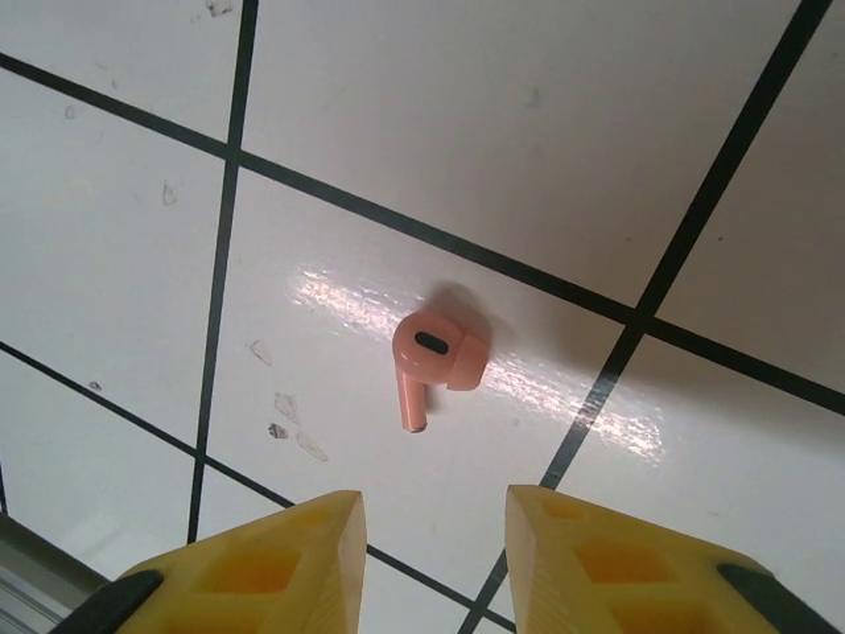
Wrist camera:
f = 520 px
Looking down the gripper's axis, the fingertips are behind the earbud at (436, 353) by 0.032 m.
